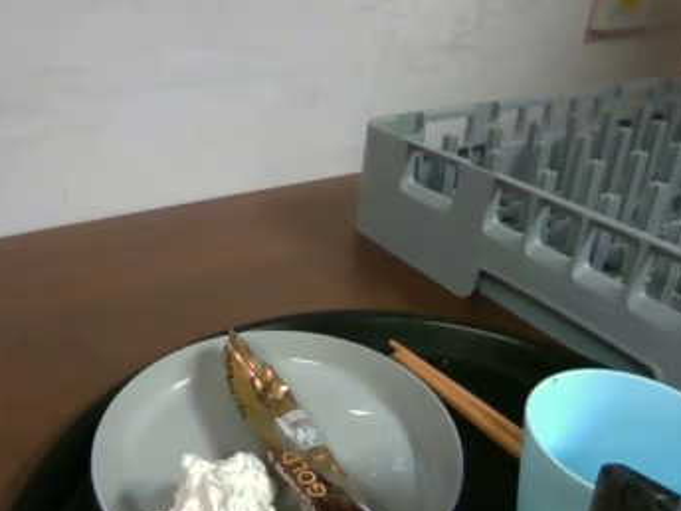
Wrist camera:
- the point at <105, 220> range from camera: 612 millimetres
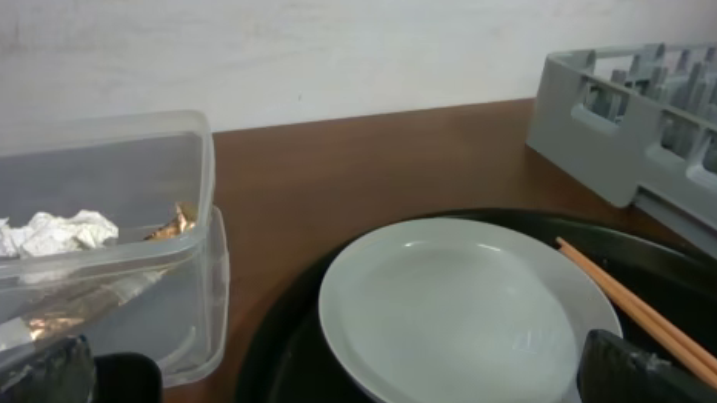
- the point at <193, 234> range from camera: 245 millimetres
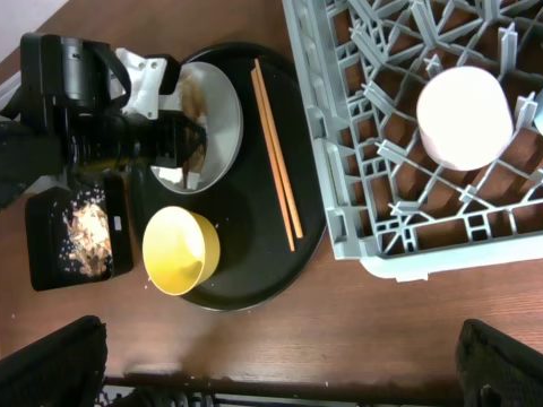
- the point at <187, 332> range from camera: 554 millimetres
